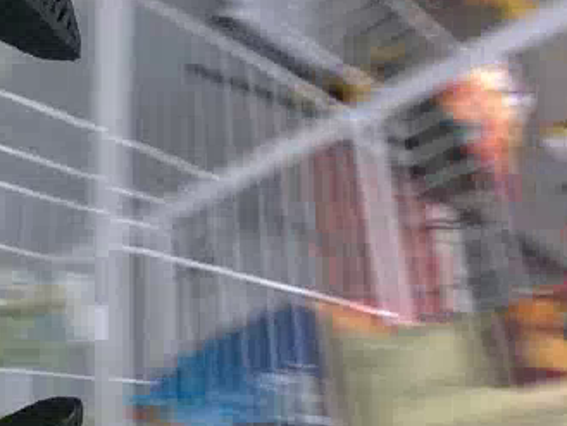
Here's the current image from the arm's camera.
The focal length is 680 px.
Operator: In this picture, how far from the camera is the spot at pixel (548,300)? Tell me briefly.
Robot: 387 millimetres from the camera.
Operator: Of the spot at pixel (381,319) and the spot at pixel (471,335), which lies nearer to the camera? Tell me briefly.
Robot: Looks like the spot at pixel (471,335).
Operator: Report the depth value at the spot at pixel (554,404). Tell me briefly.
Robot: Roughly 353 millimetres.
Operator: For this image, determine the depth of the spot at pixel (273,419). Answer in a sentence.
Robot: It's 469 millimetres away.
